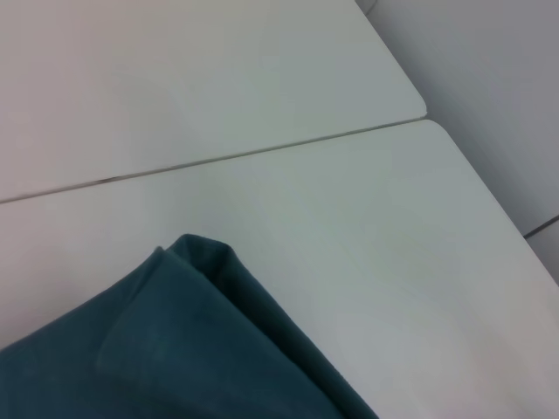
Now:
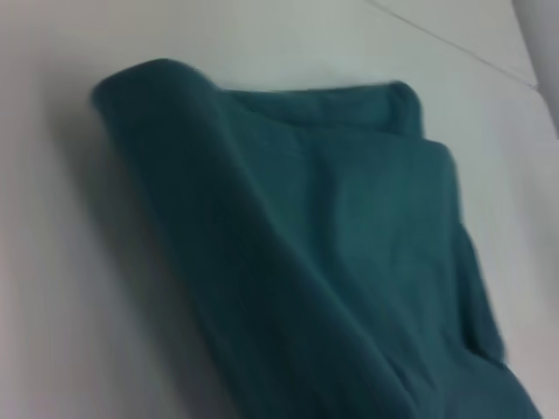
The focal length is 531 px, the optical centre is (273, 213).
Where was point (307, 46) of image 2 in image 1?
[89, 271]
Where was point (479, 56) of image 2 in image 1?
[323, 135]
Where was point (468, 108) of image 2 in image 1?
[314, 205]
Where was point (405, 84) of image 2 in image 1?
[220, 236]
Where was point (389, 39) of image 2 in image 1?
[197, 195]
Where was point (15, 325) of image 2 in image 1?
out of view
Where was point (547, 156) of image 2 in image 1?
[433, 191]
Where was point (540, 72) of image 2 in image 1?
[417, 95]
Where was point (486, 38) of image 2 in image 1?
[333, 107]
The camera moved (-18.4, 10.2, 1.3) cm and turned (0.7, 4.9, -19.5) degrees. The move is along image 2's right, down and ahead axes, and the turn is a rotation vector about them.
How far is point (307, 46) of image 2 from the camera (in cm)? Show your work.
In image 1: (89, 271)
Lens distortion: small
With the camera's turn undone = (89, 271) rotated by (-0.7, -4.9, 19.5) degrees = (27, 205)
Parallax in x = 27 - 307 = -280 px
Pixels from centre = 27 - 273 = -246 px
Depth = (focal length · move right - pixels from centre · move ahead) / parallax = (531 · (-18.4) - (-246) · 1.3) / (-280) = (-9770.4 - (-319.8)) / (-280) = -9450.6 / (-280) = 33.8 cm
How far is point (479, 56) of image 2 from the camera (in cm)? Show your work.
In image 1: (323, 135)
Lens distortion: small
With the camera's turn undone = (323, 135) rotated by (-0.7, -4.9, 19.5) degrees = (300, 155)
Parallax in x = 300 - 479 = -179 px
Pixels from centre = 300 - 273 = 27 px
Depth = (focal length · move right - pixels from centre · move ahead) / parallax = (531 · (-18.4) - 27 · 1.3) / (-179) = (-9770.4 - 35.1) / (-179) = -9805.5 / (-179) = 54.8 cm
